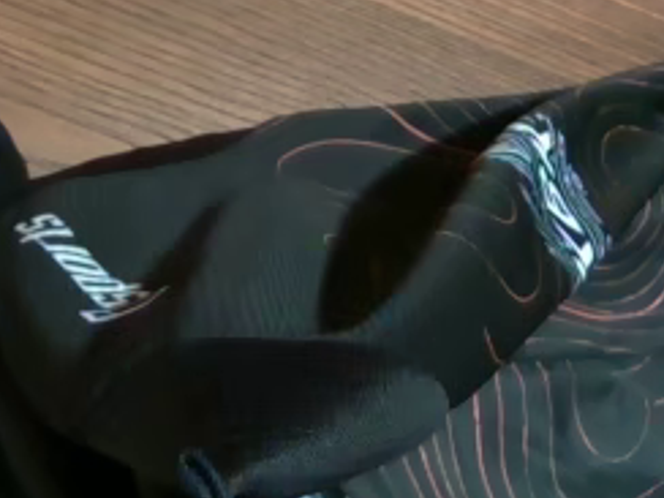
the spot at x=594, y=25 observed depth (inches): 14.7
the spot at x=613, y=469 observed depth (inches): 12.8
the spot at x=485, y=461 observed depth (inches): 12.2
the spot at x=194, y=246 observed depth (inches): 9.9
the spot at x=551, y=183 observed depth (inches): 12.0
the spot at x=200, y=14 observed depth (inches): 12.4
